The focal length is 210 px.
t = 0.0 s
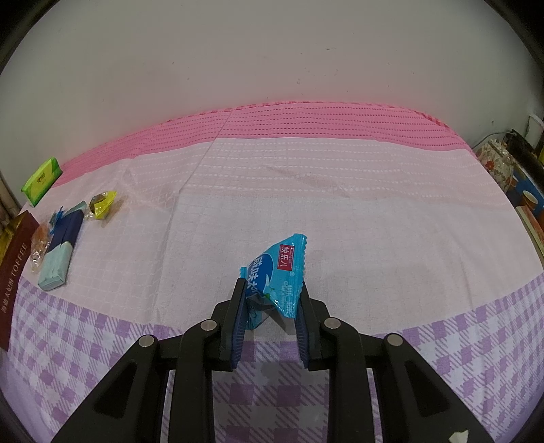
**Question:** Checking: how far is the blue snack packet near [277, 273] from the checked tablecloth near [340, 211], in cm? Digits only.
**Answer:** 9.7

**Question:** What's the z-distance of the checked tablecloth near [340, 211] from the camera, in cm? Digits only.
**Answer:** 16.7

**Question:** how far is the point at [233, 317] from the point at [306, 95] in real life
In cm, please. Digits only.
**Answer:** 41.5

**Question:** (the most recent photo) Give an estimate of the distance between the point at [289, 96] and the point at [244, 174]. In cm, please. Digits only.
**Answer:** 26.0

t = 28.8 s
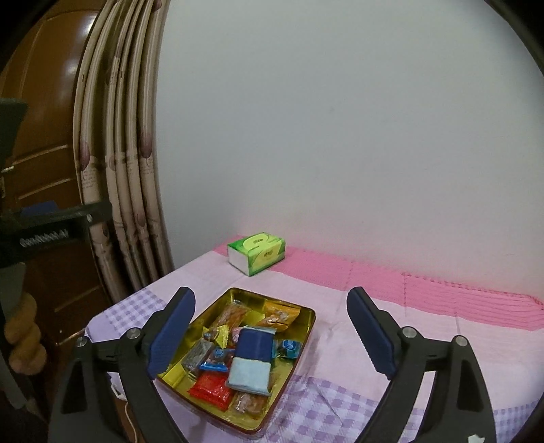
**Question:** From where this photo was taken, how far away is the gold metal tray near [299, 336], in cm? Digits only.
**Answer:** 34.5

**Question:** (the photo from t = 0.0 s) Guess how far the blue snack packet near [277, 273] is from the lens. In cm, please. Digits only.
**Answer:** 9.6

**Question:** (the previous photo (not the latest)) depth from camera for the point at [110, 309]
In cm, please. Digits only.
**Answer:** 11.9

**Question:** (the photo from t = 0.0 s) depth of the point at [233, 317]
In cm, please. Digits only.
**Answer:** 7.8

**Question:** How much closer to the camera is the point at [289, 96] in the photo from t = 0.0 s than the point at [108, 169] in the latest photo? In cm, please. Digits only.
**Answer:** 35.7

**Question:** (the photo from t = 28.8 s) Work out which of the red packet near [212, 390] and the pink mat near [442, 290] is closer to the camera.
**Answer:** red packet

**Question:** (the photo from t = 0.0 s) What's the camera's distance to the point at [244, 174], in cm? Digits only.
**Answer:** 20.8

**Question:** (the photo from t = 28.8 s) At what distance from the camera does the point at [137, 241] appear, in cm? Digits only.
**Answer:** 92.7

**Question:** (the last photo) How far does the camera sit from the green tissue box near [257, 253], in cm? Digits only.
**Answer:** 52.8

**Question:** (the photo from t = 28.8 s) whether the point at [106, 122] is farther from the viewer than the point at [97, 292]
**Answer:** no

